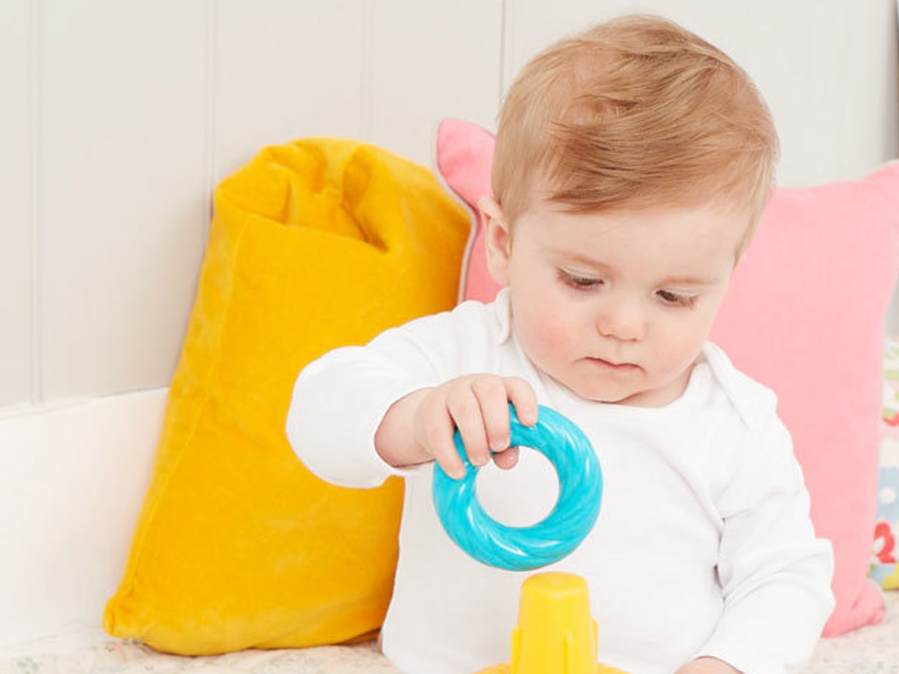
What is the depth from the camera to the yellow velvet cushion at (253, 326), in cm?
209.2
